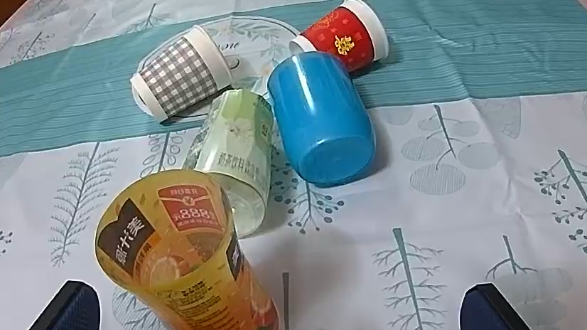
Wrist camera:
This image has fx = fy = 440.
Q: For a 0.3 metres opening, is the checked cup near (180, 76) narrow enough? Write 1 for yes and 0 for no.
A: 1
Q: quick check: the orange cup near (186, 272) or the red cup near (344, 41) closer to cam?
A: the orange cup
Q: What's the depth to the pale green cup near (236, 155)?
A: about 32.2 centimetres
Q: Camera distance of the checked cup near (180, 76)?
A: about 43.3 centimetres
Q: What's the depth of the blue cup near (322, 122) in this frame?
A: about 34.1 centimetres
